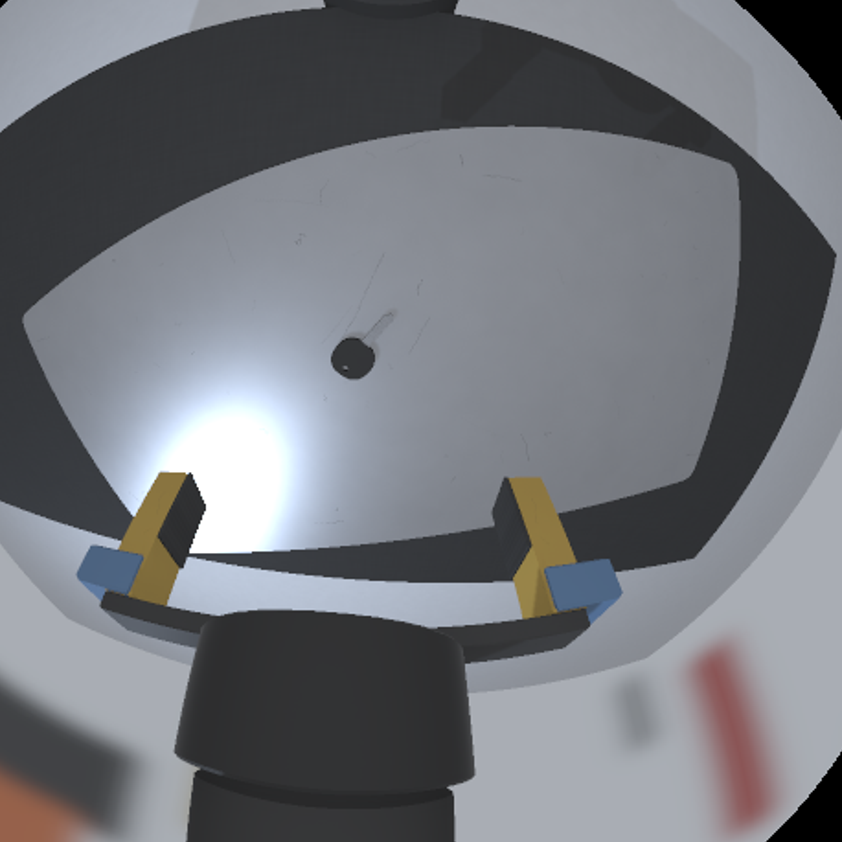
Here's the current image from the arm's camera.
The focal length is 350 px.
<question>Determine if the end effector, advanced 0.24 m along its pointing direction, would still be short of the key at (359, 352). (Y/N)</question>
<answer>N</answer>
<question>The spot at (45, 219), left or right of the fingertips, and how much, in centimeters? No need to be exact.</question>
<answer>Left by 26 cm</answer>
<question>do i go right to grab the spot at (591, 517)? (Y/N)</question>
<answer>Y</answer>
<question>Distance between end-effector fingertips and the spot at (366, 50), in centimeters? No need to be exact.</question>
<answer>24 cm</answer>
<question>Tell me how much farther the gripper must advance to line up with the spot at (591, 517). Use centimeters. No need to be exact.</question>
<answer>12 cm</answer>
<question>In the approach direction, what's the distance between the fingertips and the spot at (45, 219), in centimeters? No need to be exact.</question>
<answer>15 cm</answer>
